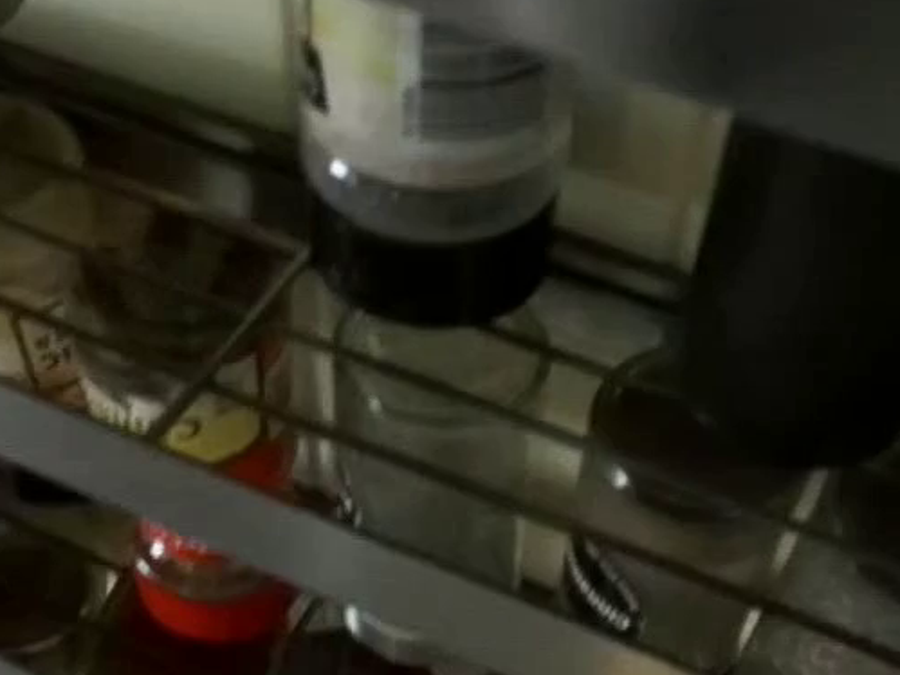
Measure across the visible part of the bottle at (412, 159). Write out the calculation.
True size: about 4.2 cm
Edge pixels: (301, 140), (558, 186)
Size in pixels = sqrt((558 - 301)^2 + (186 - 140)^2) = 261 px
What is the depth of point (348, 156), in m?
0.204
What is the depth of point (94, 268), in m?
0.265
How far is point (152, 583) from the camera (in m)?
0.330
